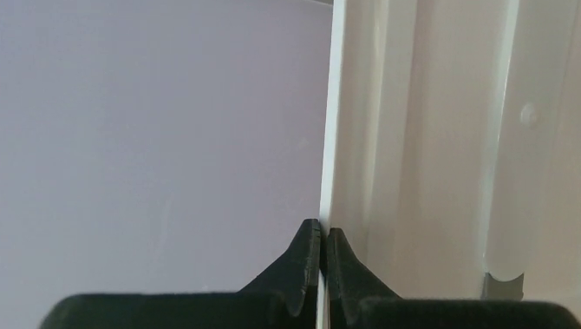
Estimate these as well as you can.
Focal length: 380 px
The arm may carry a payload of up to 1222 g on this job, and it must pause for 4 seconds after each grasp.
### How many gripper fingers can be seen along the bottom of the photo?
There are two gripper fingers.

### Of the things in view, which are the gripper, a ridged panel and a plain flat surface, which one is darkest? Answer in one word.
Gripper

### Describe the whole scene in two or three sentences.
A black gripper reaches in from the bottom, with its fingertips close together at the edge of a pale panel. The panel fills the right side and has raised ridges running along it. The left side is a plain, smooth surface in a greyish lavender shade.

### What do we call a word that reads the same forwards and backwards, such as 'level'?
A word that reads the same in both directions is called a palindrome.

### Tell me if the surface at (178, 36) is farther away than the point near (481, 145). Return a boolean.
true

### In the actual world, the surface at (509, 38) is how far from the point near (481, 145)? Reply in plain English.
About 4.1 cm apart.

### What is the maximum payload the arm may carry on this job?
The maximum payload is 1222 g.

